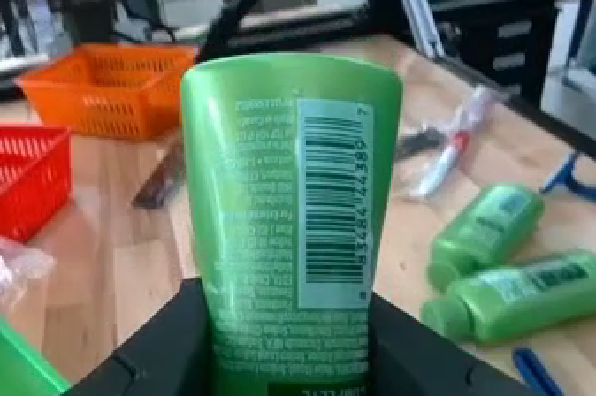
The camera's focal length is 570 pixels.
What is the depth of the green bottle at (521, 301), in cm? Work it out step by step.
Real size ≈ 3.8 cm
Opposite edges: (513, 267), (529, 333)
Size in pixels = √((529 − 513)² + (333 − 267)²) = 68 px
Depth = focal length × real size / size in pixels = 570 × 3.8 / 68 = 31.9 cm
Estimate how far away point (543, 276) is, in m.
0.332
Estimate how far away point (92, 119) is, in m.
0.645
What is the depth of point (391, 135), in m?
0.091
